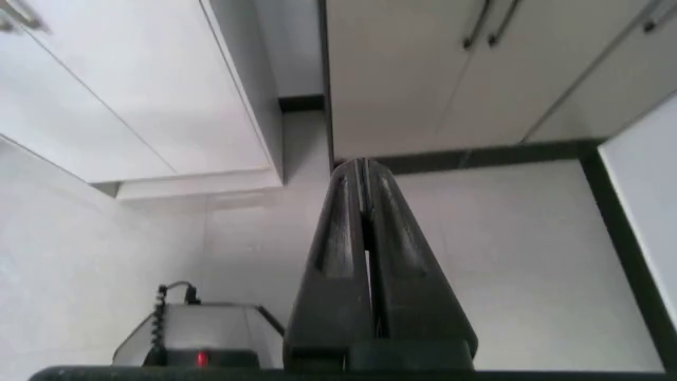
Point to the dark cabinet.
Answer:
(464, 73)

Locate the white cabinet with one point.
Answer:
(126, 95)

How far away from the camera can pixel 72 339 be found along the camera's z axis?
101.2 cm
